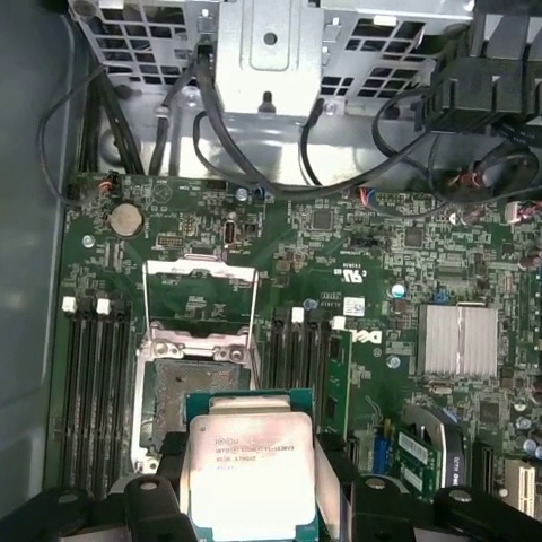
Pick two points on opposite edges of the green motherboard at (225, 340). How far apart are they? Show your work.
True size ≈ 30.2 cm
Edges: (55, 331), (538, 358)
Size in pixels = sqrt((538 - 55)^2 + (358 - 331)^2) = 484 px
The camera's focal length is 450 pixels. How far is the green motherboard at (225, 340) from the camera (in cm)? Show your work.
Depth = focal length * true size / size in pixels = 450 * 30.2 / 484 = 28.1 cm
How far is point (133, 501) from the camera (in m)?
0.098
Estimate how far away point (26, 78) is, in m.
0.225
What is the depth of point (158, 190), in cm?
28.5
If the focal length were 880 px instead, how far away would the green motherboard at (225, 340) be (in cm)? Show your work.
Depth = focal length * true size / size in pixels = 880 * 30.2 / 484 = 54.9 cm
